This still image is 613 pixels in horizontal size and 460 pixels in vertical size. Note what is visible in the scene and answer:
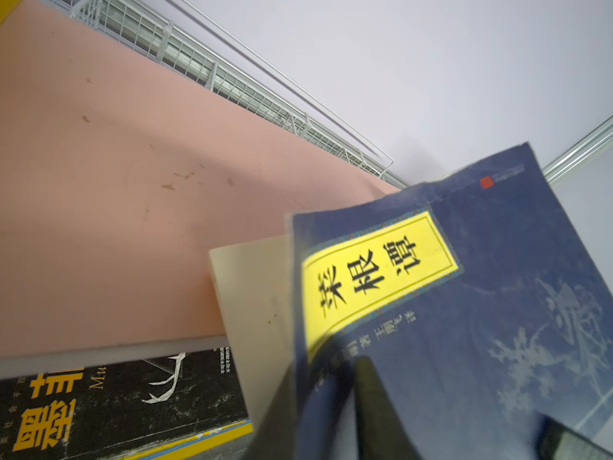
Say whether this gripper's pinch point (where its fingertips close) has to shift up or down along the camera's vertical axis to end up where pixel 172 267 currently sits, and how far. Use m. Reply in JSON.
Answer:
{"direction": "up", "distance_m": 0.035}

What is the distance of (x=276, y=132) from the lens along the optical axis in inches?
10.11

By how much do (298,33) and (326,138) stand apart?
138 mm

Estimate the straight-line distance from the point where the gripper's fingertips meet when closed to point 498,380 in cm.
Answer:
7.0

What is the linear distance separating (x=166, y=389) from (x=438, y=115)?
0.536 meters

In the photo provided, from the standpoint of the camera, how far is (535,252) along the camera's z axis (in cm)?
12.0

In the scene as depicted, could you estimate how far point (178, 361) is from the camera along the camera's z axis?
0.877ft

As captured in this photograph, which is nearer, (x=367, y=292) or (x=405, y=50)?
(x=367, y=292)

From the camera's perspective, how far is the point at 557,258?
12.2 centimetres

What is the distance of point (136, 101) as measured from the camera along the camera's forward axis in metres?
0.164

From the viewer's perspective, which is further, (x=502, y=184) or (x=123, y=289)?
(x=502, y=184)

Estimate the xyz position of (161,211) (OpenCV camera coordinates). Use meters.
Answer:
(-0.067, -0.008, 0.126)

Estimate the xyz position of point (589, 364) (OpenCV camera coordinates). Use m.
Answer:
(0.128, 0.057, 0.108)

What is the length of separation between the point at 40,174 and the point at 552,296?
22.5cm

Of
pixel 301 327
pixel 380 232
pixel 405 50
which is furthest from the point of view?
pixel 405 50

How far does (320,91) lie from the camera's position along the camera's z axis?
1.288ft

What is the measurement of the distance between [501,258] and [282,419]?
0.116 meters

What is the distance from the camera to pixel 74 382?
0.218m

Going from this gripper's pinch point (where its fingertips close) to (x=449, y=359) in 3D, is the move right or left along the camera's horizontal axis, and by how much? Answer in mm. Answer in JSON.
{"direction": "right", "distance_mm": 47}

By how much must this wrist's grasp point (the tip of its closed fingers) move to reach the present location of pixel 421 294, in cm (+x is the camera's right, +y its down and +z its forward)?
(4.1, -2.5, 0.7)

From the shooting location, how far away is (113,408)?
22.3 centimetres

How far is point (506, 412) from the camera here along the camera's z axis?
93 mm

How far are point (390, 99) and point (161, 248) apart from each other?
42.2 centimetres

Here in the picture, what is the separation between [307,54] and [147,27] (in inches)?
7.41

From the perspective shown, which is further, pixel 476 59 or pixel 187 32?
pixel 476 59

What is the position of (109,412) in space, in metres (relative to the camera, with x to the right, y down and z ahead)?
(-0.156, 0.136, 0.221)

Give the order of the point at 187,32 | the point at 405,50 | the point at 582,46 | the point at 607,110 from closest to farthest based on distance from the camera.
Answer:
the point at 187,32 → the point at 405,50 → the point at 582,46 → the point at 607,110
